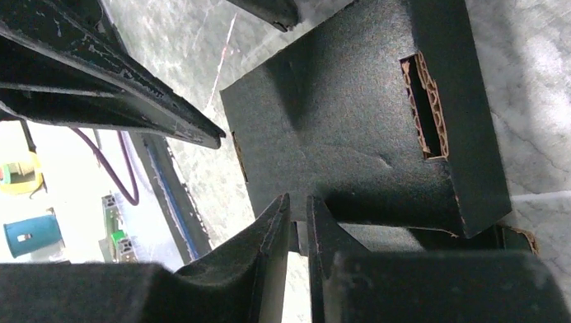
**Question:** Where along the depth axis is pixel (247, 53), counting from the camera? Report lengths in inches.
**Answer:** Close to 8.8 in.

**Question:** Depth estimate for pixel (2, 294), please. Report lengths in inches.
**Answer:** The camera is 1.3 in from pixel (2, 294).

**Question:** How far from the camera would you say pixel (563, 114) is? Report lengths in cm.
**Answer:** The camera is 9.3 cm from pixel (563, 114).

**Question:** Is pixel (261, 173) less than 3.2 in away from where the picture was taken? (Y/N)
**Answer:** N

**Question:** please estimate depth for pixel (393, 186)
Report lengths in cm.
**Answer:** Looks like 11.2 cm.

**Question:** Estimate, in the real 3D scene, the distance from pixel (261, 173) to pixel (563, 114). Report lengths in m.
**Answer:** That's roughly 0.129 m.

